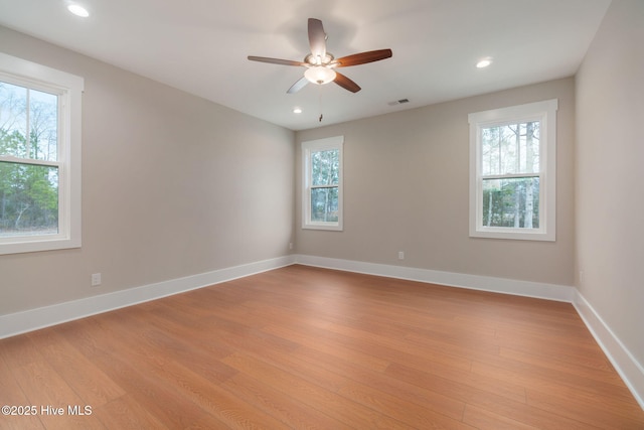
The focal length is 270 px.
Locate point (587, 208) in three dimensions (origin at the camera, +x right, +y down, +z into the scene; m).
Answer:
(2.78, -0.06, 2.81)

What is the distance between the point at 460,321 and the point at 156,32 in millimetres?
4122

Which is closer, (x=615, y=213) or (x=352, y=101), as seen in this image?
(x=615, y=213)

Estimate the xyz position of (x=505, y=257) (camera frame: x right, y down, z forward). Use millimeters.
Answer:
(2560, 589, 3736)

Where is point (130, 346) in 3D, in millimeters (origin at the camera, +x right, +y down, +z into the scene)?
(-1612, 1109, 2254)

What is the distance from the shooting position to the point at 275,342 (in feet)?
7.65

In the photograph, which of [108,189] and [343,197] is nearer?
[108,189]

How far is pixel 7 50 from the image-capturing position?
245cm

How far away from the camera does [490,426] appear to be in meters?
1.42

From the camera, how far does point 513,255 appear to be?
3682 millimetres

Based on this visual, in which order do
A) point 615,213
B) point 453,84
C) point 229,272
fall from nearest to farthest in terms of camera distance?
point 615,213 → point 453,84 → point 229,272

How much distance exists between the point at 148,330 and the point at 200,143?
2.63m

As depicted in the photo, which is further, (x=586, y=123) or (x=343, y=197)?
(x=343, y=197)

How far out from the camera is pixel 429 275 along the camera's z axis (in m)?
4.30

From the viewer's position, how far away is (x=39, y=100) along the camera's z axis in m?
2.70

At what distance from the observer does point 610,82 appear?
2188 millimetres

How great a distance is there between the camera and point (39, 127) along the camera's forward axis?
269cm

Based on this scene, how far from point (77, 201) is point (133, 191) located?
55 centimetres

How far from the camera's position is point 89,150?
2.93m

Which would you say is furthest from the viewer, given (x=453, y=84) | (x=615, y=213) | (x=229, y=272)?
(x=229, y=272)

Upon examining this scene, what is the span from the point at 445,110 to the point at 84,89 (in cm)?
466

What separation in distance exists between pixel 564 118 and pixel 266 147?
4.46 meters

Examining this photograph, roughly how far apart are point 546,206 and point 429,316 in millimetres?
2213
